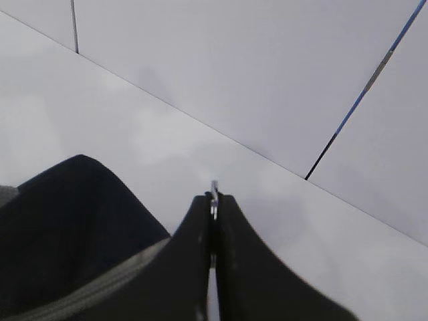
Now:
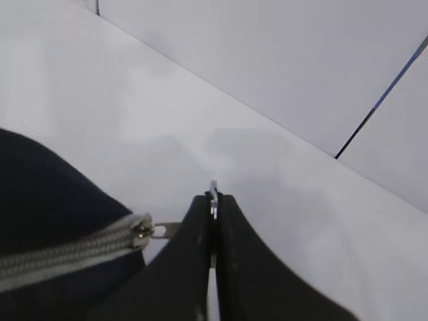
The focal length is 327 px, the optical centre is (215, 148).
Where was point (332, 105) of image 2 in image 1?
[299, 131]
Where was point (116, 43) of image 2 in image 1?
[96, 79]
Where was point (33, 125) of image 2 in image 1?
[19, 163]
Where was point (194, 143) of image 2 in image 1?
[175, 172]
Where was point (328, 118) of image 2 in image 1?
[296, 143]
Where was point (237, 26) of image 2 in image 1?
[210, 63]
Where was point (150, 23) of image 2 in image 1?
[129, 60]
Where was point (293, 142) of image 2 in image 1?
[266, 166]
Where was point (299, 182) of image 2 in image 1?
[274, 203]
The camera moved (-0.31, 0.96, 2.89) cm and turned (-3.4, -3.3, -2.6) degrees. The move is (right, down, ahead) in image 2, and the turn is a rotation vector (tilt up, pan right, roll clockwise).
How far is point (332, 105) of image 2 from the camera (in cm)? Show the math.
In image 1: (299, 131)
Lens distortion: small
With the camera's turn undone = (299, 131) rotated by (3.4, 3.3, 2.6) degrees = (321, 115)
Shift in x = 321 - 332 = -11 px
Pixels from centre = 321 - 215 = 106 px
Depth = (focal length × move right - pixels from centre × move ahead) / shift = (327 × (-0.31) - 106 × 2.89) / (-11) = (-101.37 - 306.34) / (-11) = -407.71 / (-11) = 37.1 cm
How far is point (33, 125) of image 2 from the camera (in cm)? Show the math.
In image 1: (19, 163)
Lens distortion: small
With the camera's turn undone = (19, 163) rotated by (3.4, 3.3, 2.6) degrees = (44, 135)
Shift in x = 44 - 33 = 11 px
Pixels from centre = 44 - 215 = -171 px
Depth = (focal length × move right - pixels from centre × move ahead) / shift = (327 × (-0.31) - (-171) × 2.89) / 11 = (-101.37 - (-494.19)) / 11 = 392.82 / 11 = 35.7 cm
